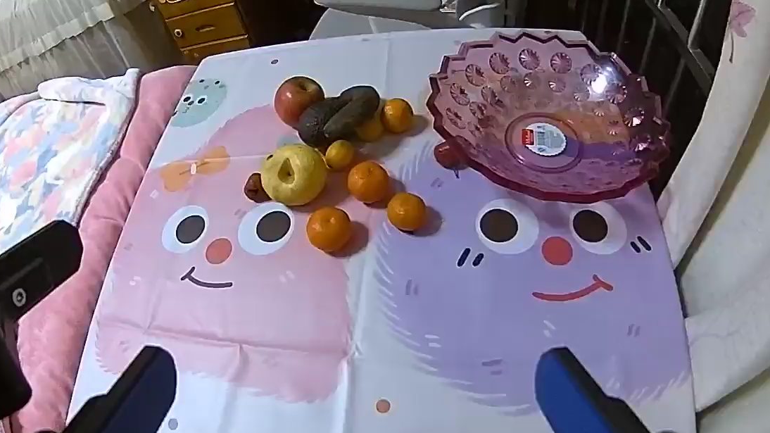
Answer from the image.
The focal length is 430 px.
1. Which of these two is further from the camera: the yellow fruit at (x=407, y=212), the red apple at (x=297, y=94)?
the red apple
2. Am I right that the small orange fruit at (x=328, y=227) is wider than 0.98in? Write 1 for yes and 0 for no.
1
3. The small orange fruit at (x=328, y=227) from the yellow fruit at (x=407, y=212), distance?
about 8.0cm
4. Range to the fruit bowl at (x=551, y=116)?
about 49.2cm
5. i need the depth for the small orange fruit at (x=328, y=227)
about 42.8cm
